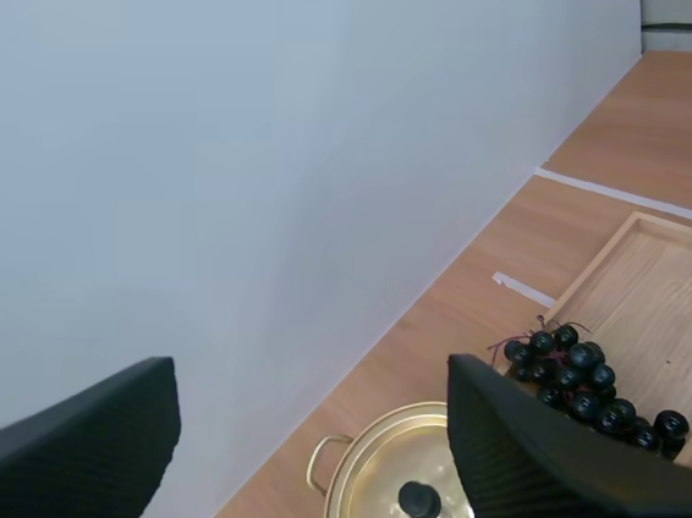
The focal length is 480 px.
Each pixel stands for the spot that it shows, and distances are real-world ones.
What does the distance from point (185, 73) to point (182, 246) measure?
0.13 meters

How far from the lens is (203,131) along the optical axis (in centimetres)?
35.3

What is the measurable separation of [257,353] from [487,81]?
0.38 m

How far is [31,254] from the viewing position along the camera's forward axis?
0.32 meters

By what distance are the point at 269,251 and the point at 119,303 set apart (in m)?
0.13

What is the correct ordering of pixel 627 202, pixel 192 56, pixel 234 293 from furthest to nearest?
pixel 627 202
pixel 234 293
pixel 192 56

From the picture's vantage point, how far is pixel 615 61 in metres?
0.64

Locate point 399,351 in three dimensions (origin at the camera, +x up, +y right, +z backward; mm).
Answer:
(-107, 61, -548)

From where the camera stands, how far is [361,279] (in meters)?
0.51

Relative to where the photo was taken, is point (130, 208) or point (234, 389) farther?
point (234, 389)

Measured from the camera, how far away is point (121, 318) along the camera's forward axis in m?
0.37

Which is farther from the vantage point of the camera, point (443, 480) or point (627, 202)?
point (627, 202)

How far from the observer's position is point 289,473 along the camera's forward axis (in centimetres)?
51.3

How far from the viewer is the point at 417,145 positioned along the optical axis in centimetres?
48.5

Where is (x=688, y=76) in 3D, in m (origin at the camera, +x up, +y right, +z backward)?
(0.241, 0.452, -0.605)

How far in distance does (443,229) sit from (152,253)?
32.7 centimetres

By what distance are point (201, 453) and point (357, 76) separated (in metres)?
0.39

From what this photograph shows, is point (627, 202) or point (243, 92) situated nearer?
point (243, 92)

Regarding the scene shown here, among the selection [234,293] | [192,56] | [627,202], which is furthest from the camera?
[627,202]

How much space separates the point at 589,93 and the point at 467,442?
66.9cm

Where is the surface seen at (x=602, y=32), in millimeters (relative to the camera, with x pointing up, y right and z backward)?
(293, 330, -596)

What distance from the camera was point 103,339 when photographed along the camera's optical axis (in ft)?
1.21

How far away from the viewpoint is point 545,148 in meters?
0.62
